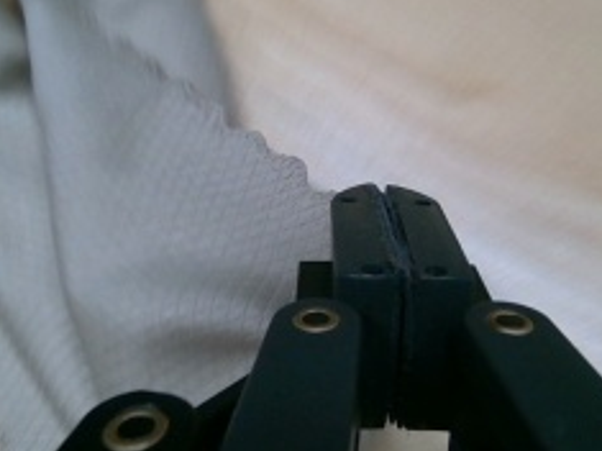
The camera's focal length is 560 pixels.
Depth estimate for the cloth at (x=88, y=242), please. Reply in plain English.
The distance from the camera to the cloth at (x=88, y=242) is 0.13 meters.
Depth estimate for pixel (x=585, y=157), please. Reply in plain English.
The distance from the camera to pixel (x=585, y=157) is 0.15 meters.
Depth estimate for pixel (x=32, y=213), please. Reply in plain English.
The distance from the camera to pixel (x=32, y=213) is 0.14 meters.
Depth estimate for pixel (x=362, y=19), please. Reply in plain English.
The distance from the camera to pixel (x=362, y=19) is 0.18 meters.
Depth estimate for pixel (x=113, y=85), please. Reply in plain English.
The distance from the camera to pixel (x=113, y=85) is 0.16 meters.
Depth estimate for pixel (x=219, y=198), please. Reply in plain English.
The distance from the camera to pixel (x=219, y=198) is 0.13 meters.
